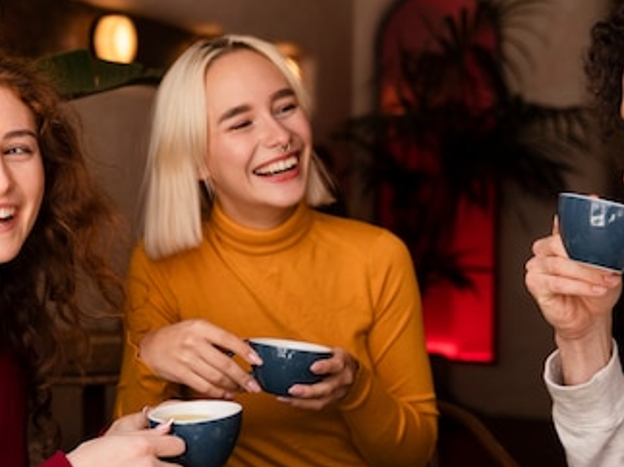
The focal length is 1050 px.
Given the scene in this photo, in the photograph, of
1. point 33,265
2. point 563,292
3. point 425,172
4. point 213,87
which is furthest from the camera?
point 425,172

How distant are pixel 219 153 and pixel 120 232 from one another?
0.91 ft

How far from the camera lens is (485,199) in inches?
223

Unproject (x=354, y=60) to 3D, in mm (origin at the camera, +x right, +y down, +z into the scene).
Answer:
(256, -1054, 6471)

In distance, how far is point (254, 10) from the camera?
16.2 feet

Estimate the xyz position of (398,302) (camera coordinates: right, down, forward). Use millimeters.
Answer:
(172, 137, 2130)

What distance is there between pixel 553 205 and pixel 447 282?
28.9 inches

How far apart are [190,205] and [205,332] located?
47cm

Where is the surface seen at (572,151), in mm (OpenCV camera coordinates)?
(1426, -451, 5931)

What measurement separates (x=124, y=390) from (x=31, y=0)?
171 centimetres

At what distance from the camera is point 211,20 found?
4512 mm

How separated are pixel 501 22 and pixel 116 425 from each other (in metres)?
4.97

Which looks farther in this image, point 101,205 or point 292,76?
point 292,76

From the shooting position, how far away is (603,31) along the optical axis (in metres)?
1.73

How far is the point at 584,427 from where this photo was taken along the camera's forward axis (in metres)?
1.57

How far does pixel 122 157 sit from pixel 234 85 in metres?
1.81

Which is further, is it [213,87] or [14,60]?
[213,87]

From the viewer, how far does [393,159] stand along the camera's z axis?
18.9 ft

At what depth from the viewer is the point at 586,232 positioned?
1.37 meters

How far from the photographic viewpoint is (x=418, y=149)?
5.96m

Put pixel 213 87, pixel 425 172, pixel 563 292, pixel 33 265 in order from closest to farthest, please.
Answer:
pixel 563 292 → pixel 33 265 → pixel 213 87 → pixel 425 172

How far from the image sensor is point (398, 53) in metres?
6.28
